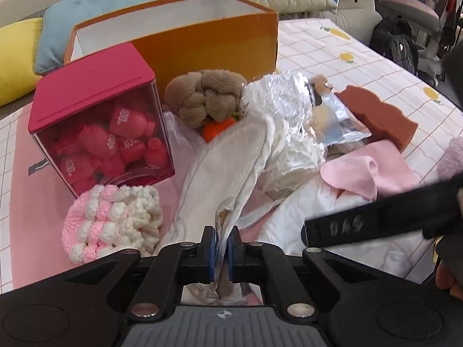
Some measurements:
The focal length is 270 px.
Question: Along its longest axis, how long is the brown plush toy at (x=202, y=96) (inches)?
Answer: around 3.0 inches

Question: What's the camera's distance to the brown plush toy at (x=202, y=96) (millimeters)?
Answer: around 248 millimeters

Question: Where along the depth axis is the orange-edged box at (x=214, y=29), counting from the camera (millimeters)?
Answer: around 301 millimeters

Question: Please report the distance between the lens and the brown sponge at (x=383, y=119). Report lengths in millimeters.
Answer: around 280 millimeters

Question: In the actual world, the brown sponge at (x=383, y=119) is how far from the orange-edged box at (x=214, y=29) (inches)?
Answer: around 9.4 inches

